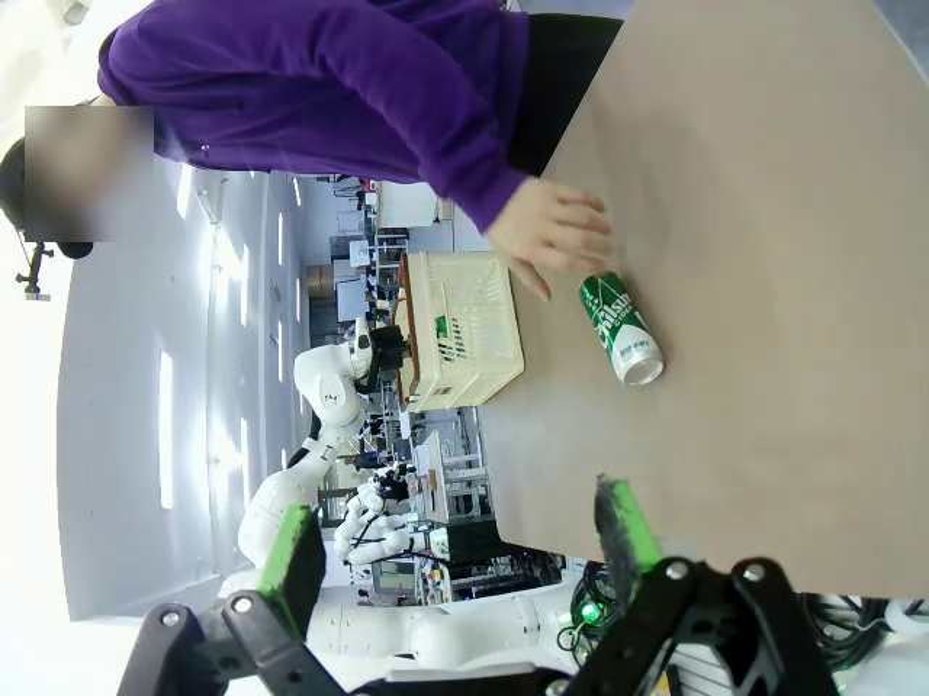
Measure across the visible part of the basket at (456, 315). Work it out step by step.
Physical span: about 21.1 cm
Edges: (405, 333), (517, 325)
Apparent span = sqrt((517 - 405)^2 + (333 - 325)^2) = 112 px
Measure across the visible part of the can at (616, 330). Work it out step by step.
Physical span: about 5.0 cm
Edges: (600, 339), (642, 318)
Apparent span = sqrt((642 - 600)^2 + (339 - 318)^2) = 47 px
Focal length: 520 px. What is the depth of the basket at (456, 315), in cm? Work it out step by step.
Distance from the camera = focal length * physical span / apparent span = 520 * 21.1 / 112 = 98.0 cm
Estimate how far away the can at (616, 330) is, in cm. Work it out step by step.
Distance from the camera = focal length * physical span / apparent span = 520 * 5.0 / 47 = 55.3 cm
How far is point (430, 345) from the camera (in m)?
0.93
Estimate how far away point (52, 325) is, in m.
1.90
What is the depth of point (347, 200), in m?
5.37
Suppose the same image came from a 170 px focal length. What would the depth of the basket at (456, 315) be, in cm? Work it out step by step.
Distance from the camera = focal length * physical span / apparent span = 170 * 21.1 / 112 = 32.0 cm
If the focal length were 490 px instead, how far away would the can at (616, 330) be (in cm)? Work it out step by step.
Distance from the camera = focal length * physical span / apparent span = 490 * 5.0 / 47 = 52.1 cm
